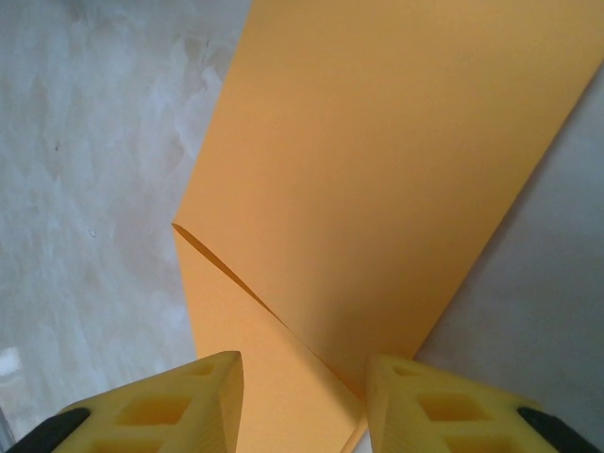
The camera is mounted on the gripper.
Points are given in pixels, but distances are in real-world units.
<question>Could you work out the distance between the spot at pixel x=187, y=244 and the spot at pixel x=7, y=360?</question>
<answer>approx. 20.6 cm</answer>
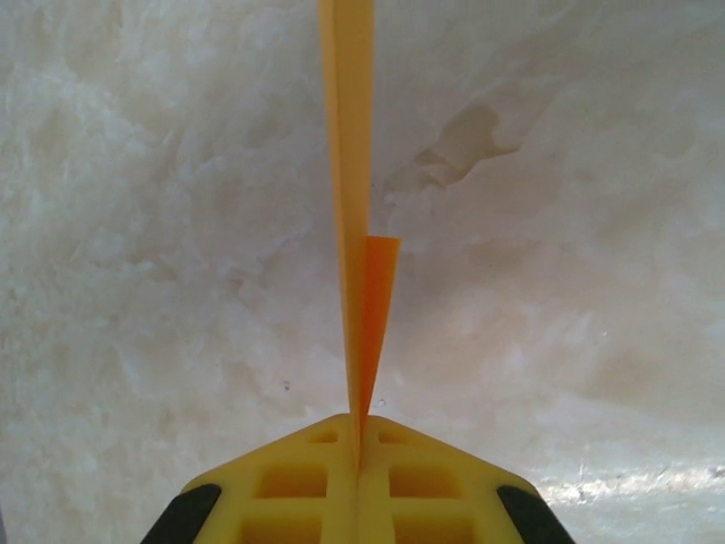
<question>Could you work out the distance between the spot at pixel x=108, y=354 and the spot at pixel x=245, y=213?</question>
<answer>approx. 16.7 cm</answer>
